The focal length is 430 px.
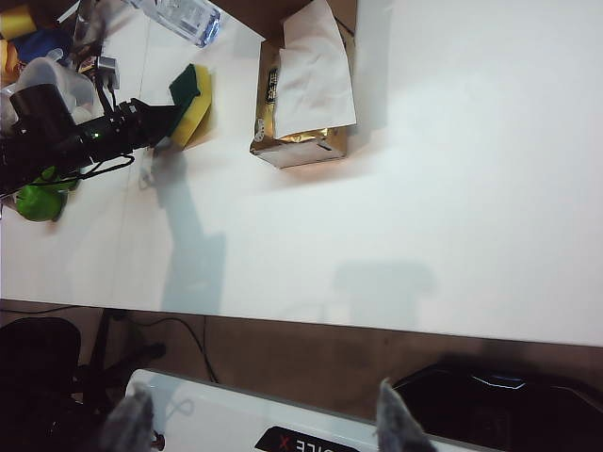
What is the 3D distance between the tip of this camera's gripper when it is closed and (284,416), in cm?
38.8

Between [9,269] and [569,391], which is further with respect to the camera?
[9,269]

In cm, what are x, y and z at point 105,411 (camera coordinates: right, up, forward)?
(-25.5, -23.8, 54.6)

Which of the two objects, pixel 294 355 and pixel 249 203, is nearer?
pixel 249 203

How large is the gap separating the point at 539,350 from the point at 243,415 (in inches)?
31.06

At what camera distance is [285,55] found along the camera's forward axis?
451mm

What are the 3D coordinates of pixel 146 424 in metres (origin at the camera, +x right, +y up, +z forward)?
(-0.033, -0.042, 0.090)

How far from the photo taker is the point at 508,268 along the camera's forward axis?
0.339 meters

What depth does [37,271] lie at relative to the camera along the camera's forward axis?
923 mm

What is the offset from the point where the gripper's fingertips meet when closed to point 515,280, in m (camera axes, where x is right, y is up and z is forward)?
(0.171, -0.006, 0.238)

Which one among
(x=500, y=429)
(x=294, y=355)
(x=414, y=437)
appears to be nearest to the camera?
(x=414, y=437)

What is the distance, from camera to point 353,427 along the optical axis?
0.401 m

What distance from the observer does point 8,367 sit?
148.5 cm

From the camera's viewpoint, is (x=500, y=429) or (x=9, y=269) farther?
(x=9, y=269)

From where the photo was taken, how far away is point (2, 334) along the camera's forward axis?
5.210ft

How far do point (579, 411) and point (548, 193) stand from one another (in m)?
0.721

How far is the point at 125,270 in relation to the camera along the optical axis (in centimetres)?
69.8

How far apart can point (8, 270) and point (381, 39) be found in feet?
3.385

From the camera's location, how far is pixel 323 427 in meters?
0.417

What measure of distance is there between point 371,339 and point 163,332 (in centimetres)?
105.8

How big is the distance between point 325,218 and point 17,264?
89.2 centimetres

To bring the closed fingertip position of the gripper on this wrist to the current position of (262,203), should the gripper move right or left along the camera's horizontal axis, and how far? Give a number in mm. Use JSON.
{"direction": "left", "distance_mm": 46}

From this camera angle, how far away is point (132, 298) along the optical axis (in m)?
0.671

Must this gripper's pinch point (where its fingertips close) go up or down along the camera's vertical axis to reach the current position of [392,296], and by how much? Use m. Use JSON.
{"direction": "down", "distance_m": 0.029}

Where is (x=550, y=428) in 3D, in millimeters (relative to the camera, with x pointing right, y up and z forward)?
(486, -408, 855)

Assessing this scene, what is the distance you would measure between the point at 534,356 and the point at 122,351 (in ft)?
5.940

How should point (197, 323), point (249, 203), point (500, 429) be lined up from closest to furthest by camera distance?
point (249, 203) < point (500, 429) < point (197, 323)
